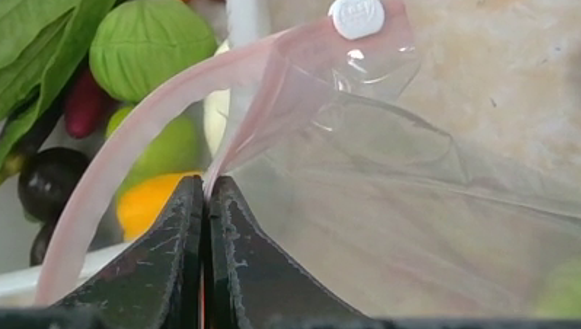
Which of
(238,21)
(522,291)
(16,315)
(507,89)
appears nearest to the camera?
(16,315)

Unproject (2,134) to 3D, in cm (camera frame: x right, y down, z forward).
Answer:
(-23.5, -2.4, 49.0)

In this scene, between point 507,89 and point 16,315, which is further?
point 507,89

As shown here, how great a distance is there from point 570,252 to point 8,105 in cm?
40.4

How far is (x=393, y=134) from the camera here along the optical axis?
454 millimetres

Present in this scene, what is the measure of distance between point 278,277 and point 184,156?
14.86 inches

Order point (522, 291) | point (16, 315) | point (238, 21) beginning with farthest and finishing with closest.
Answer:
point (522, 291)
point (238, 21)
point (16, 315)

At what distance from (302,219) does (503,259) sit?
12.8cm

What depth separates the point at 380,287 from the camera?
41.7 cm

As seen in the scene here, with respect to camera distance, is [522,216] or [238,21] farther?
[522,216]

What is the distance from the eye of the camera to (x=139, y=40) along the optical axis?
0.448m

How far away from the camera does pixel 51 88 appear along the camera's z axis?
47.5 cm

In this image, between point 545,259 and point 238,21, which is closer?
point 238,21

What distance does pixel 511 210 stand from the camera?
16.11 inches

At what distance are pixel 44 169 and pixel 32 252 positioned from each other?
0.066m

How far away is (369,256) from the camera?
16.75 inches

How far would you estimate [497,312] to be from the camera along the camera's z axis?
39.0cm

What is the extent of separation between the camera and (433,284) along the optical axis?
40.7 centimetres

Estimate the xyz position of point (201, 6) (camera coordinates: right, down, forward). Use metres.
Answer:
(-0.081, -0.144, 0.558)

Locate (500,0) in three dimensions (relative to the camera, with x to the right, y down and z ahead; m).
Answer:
(0.152, -0.120, 0.467)

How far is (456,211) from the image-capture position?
419 mm

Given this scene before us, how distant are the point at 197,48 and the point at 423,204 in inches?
7.69

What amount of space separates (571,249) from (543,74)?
119 mm
